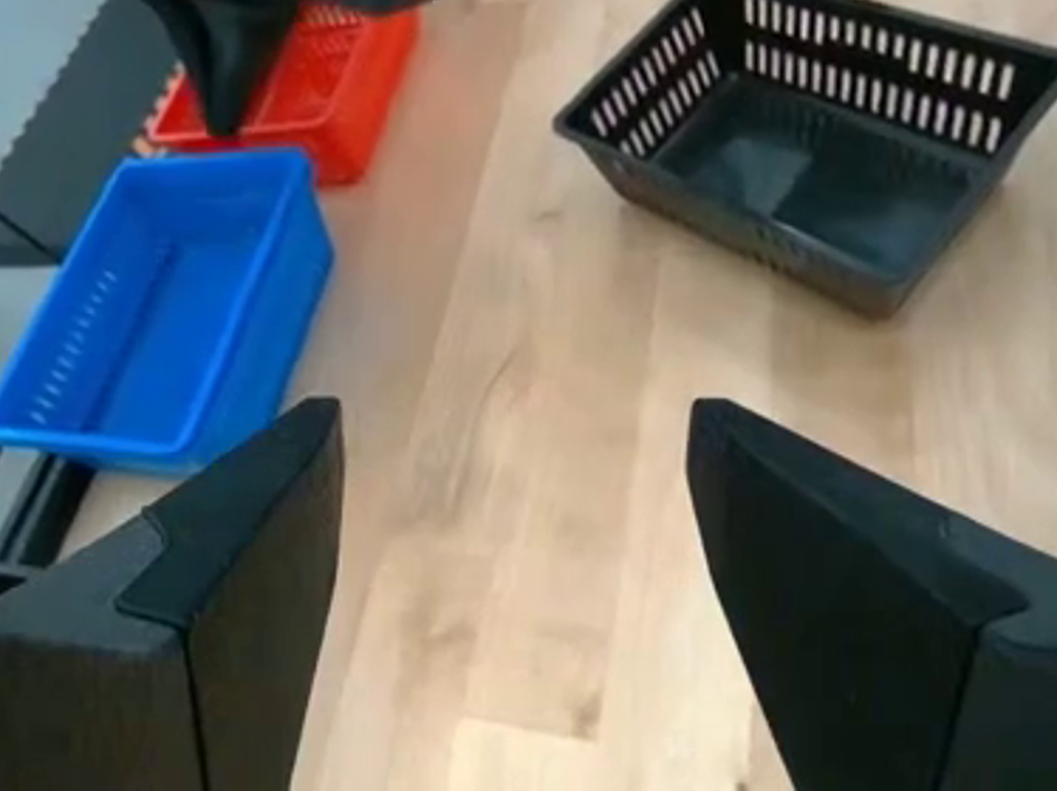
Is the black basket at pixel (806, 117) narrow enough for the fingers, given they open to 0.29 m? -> yes
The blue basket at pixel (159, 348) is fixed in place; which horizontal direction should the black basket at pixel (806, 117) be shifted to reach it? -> left
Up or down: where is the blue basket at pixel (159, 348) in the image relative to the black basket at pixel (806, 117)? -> down
